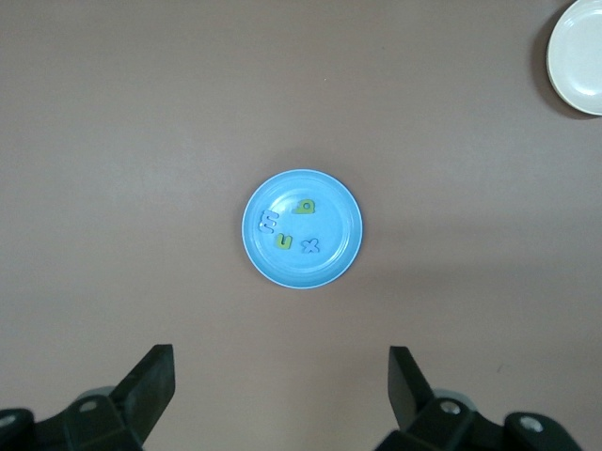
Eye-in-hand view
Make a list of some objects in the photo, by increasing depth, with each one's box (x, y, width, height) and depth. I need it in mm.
white plate: [547, 0, 55, 116], 606 mm
blue plate: [242, 169, 120, 119], 624 mm

